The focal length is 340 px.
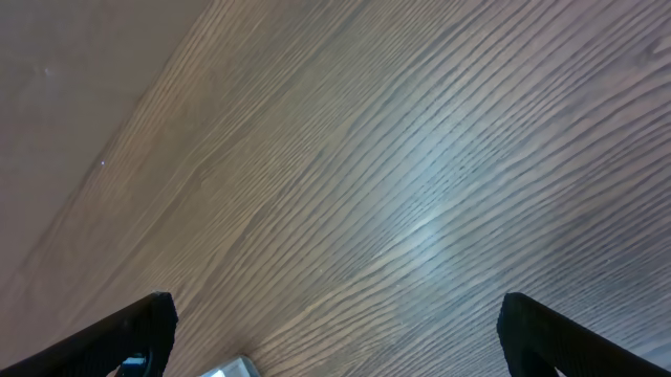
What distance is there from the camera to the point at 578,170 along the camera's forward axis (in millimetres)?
261

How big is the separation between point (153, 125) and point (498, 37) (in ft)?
1.416

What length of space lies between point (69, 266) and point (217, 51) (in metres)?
0.441

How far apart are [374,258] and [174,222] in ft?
0.916

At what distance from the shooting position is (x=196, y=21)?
1.424 feet

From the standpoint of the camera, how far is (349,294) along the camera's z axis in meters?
0.342

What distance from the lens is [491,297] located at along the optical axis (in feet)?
0.939

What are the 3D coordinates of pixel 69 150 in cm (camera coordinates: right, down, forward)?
(-37.8, -5.3, 48.4)

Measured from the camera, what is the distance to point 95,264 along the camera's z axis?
52.6 centimetres

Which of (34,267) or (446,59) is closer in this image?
(446,59)

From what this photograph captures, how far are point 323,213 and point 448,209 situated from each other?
124mm

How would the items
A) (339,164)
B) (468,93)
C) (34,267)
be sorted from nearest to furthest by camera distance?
(468,93)
(339,164)
(34,267)

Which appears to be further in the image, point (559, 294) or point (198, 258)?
point (198, 258)

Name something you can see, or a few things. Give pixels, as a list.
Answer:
- container (226,369)

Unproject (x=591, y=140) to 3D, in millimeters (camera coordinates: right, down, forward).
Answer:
(198, -35, 257)

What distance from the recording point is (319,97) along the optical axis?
1.175 feet

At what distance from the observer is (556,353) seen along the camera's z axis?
0.230 ft

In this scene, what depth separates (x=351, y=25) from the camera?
0.343 meters
